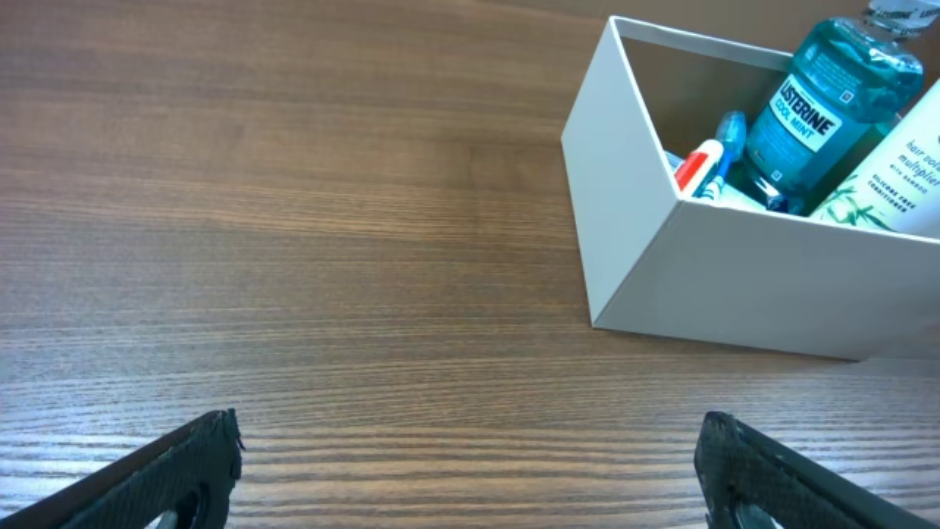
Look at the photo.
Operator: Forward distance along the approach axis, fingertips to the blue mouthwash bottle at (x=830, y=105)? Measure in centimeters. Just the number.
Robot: 23.9
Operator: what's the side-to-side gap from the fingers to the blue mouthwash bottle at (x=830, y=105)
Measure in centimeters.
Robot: right 22.4
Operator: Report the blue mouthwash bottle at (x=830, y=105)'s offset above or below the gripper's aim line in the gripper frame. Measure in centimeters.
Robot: up 3.3
